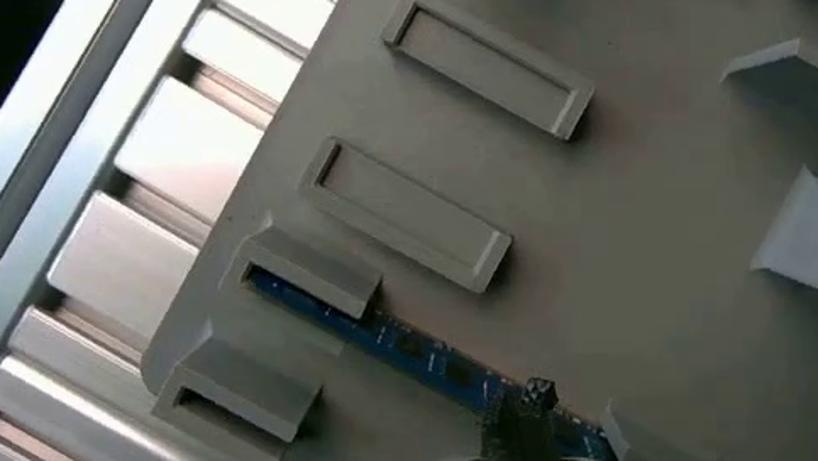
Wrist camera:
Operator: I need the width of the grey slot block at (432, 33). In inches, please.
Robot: approximately 0.7 inches
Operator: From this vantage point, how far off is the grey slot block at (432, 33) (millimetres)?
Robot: approximately 181 millimetres
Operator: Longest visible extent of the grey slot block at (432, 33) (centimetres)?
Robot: approximately 5.6 centimetres
